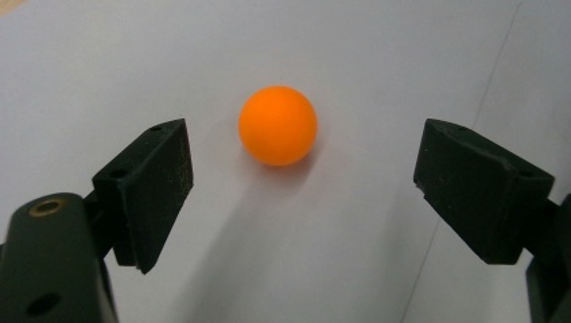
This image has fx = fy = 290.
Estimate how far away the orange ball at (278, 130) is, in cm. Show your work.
Actual size ~ 3.7 cm
Edges: (278, 86), (278, 164)
Size in the image = 164 - 86 = 78 px
Depth = focal length * actual size / size in the image = 290 * 3.7 / 78 = 13.8 cm
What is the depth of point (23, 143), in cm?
15.5
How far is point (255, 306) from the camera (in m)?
0.132
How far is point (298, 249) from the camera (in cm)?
14.4
